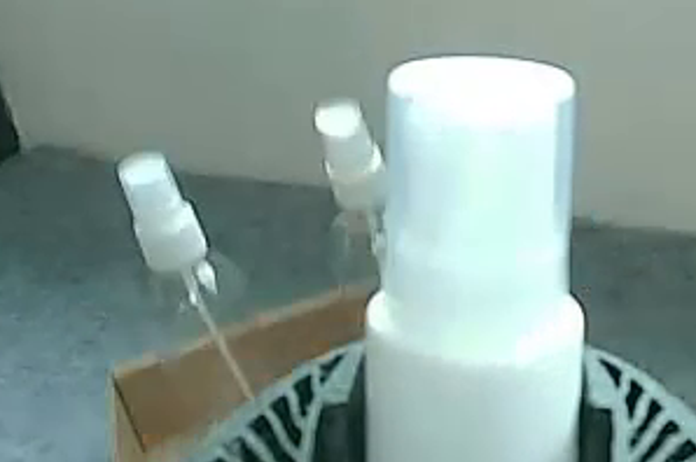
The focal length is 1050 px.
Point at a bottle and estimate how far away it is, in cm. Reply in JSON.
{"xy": [195, 283], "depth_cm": 39.5}
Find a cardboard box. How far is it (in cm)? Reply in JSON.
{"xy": [169, 400], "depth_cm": 45.3}
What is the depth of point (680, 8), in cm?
48.8
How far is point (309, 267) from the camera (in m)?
0.578
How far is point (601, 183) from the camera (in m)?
0.561
